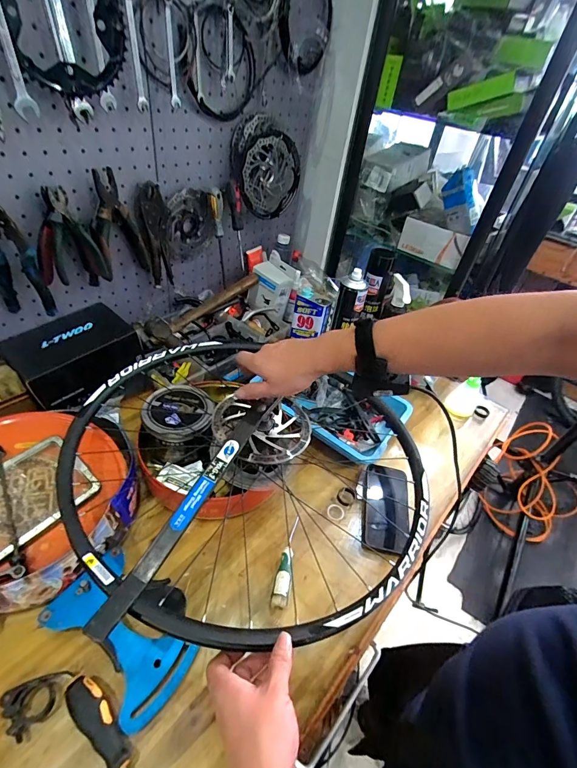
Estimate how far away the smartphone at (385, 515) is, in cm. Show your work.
Edge pixels: (386, 466), (384, 554)
Actual size parallel to the image plane ≈ 16.0 cm
Size in the image = √((386 - 384)² + (554 - 466)²) = 88 px
Focal length ≈ 370 px
Depth = focal length · actual size / size in the image = 370 · 16.0 / 88 = 67.3 cm
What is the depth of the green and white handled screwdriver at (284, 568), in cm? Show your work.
Edge pixels: (296, 516), (281, 609)
Actual size parallel to the image plane ≈ 14.7 cm
Size in the image = √((296 - 281)² + (609 - 516)²) = 94 px
Depth = focal length · actual size / size in the image = 370 · 14.7 / 94 = 57.9 cm
